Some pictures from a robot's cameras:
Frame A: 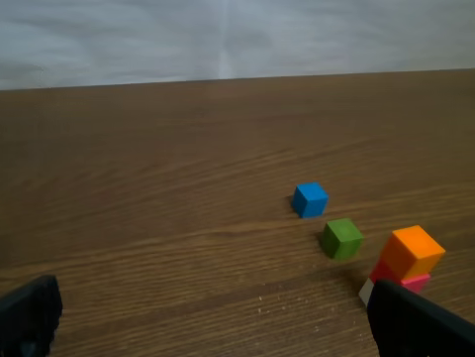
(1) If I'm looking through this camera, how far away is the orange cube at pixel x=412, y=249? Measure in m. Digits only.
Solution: 0.243
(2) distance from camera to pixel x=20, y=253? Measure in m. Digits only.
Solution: 0.272
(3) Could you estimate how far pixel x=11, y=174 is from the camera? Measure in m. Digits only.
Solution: 0.350
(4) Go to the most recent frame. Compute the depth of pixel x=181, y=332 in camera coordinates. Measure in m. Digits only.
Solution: 0.240
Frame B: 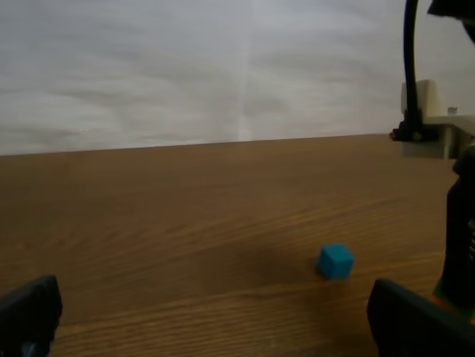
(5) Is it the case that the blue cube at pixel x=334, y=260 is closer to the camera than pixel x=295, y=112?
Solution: yes
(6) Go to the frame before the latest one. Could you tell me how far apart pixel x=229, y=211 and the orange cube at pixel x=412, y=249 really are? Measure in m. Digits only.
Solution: 0.177
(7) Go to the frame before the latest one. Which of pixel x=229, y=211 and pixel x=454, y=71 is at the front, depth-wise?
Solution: pixel x=229, y=211
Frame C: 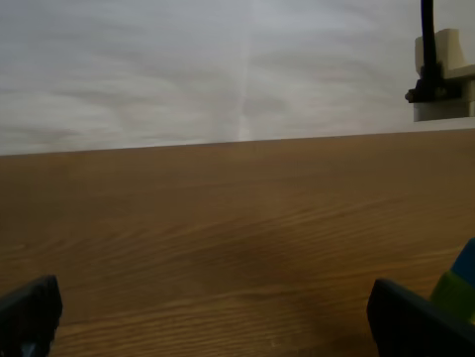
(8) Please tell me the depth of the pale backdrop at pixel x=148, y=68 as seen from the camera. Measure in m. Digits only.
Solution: 0.563
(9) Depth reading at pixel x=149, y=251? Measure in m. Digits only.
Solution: 0.369
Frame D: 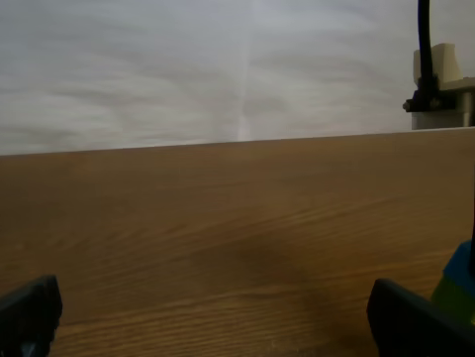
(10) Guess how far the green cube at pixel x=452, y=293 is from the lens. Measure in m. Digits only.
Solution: 0.239
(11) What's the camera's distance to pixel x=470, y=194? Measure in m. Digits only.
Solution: 0.579
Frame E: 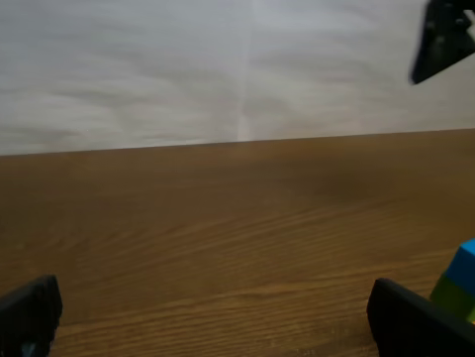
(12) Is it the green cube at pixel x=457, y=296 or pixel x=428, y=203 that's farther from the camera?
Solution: pixel x=428, y=203
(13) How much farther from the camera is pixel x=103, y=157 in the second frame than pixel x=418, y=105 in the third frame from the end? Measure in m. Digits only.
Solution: 0.353
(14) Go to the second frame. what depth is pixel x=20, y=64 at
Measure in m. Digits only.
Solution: 0.486
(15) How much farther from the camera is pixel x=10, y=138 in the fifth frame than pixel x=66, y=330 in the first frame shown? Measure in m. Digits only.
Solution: 0.306
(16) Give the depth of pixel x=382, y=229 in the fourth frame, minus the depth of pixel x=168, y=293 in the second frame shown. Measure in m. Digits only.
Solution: 0.142
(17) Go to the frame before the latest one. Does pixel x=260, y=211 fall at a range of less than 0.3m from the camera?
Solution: no
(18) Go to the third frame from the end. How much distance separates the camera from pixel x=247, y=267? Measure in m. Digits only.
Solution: 0.365
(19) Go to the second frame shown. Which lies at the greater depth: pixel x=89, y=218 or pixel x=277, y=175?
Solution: pixel x=277, y=175
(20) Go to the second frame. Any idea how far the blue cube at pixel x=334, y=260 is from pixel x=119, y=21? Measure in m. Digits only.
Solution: 0.480
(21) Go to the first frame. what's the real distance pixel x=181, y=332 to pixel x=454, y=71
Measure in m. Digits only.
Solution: 0.977
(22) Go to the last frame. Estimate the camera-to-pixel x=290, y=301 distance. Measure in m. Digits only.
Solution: 0.329
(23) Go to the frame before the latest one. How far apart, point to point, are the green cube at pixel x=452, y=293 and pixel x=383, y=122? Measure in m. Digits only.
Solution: 0.640
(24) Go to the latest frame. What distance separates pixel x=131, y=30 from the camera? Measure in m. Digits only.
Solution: 0.522
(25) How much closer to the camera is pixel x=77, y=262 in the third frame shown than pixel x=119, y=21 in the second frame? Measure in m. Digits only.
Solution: 0.169
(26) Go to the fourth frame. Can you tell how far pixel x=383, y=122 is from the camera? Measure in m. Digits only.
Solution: 0.807
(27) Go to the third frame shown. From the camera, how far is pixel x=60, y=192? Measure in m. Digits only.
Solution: 0.456
